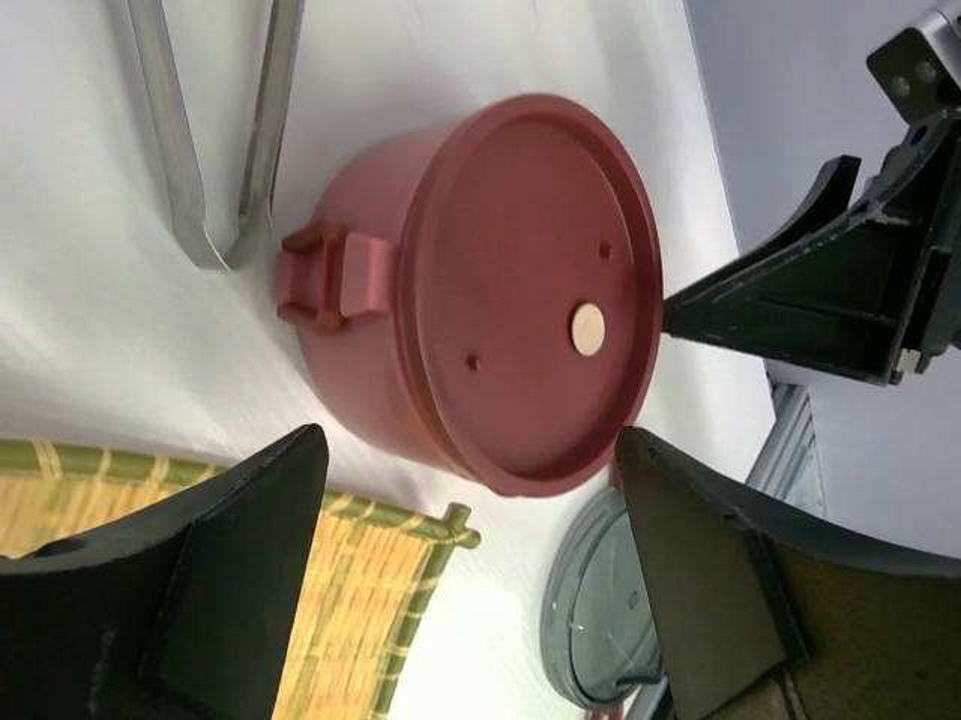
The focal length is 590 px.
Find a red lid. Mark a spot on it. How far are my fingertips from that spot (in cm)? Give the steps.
Where the fingertips would meet: pixel (475, 441), depth ≈ 14.9 cm
Red lid: pixel (532, 269), depth ≈ 21.4 cm
Ahead = object depth - fingertip depth = 21.4 - 14.9 = 6.5 cm
Right of the fingertips ≈ 2.0 cm
Down from the fingertips ≈ -5.4 cm
Straight-line distance = √(ahead² + right² + down²) = √(6.5² + 2.0² + (-5.4)²) = 8.7 cm
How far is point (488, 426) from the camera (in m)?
0.202
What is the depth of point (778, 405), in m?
0.624
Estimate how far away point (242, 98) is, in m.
0.192
